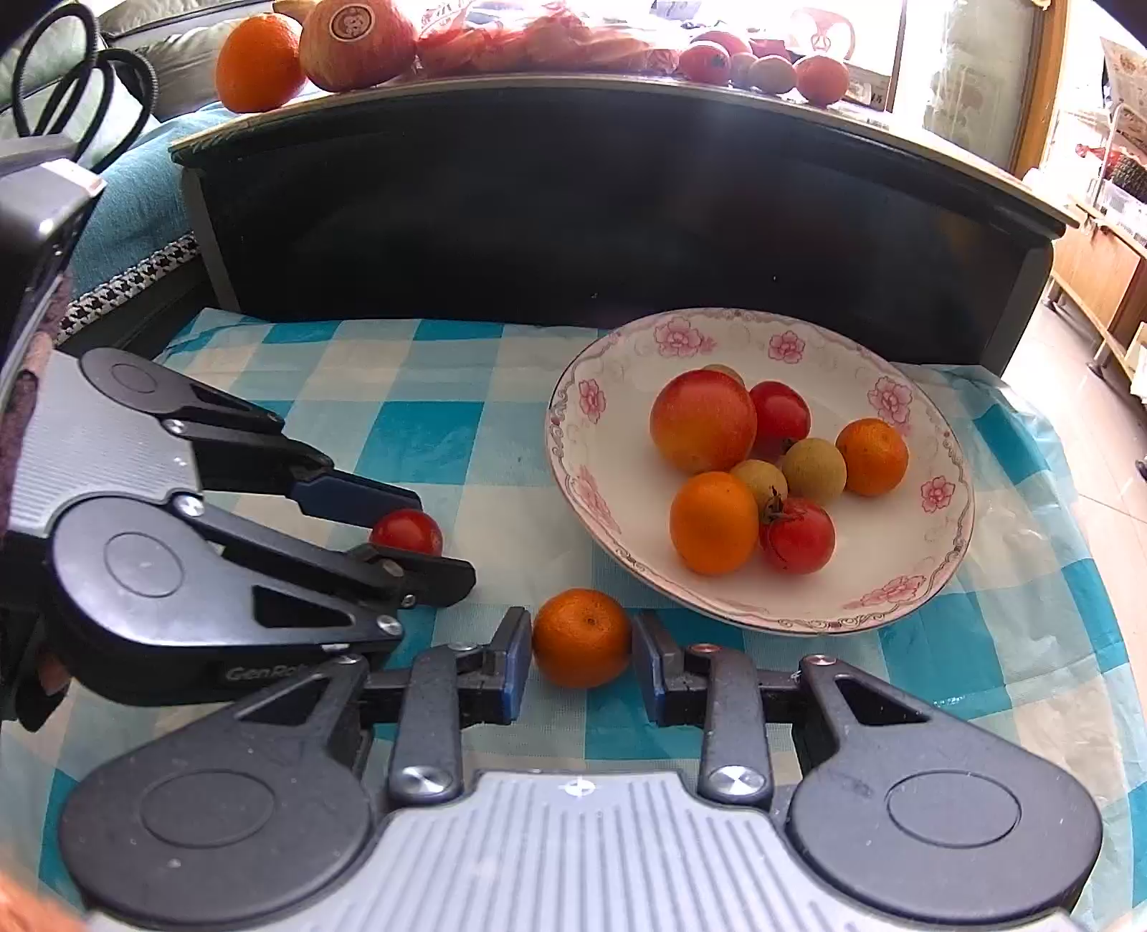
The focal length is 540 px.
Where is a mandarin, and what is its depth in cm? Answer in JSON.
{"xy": [583, 636], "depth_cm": 13.5}
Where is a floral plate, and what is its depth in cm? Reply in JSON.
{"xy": [925, 567], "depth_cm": 16.3}
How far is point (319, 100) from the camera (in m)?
0.246
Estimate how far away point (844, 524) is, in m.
0.203
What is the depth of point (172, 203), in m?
0.328
